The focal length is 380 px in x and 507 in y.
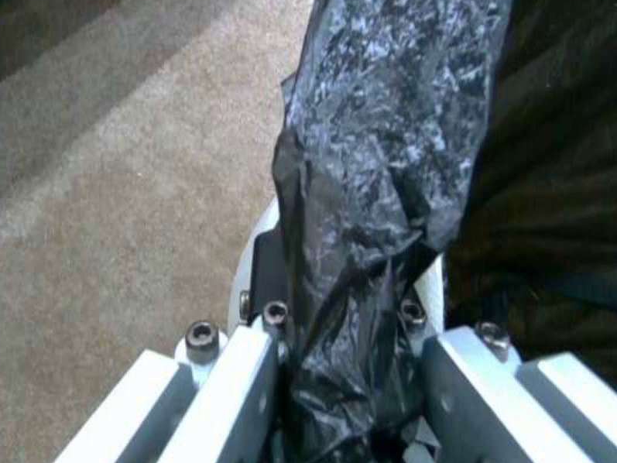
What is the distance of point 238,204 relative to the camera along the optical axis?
1.686 ft

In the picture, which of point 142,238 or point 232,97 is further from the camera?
point 232,97

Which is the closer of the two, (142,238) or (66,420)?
(66,420)

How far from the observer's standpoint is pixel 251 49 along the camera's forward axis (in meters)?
0.644

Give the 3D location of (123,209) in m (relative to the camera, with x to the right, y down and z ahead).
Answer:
(-0.234, -0.021, 0.461)

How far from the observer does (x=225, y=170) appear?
20.82 inches

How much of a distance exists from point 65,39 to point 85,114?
0.117 meters

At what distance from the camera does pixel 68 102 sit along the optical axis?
1.630 ft

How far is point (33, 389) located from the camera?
360 millimetres

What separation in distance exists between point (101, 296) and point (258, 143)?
0.879ft

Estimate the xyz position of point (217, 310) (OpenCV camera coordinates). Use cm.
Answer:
(-10.9, 7.0, 44.7)

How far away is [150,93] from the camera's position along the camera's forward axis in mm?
545

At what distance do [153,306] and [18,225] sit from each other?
172 mm

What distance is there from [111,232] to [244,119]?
233 mm

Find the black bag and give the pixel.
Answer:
(385, 144)

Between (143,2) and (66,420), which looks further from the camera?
(143,2)

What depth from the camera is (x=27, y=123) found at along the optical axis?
0.467 meters

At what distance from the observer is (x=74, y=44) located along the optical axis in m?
0.539
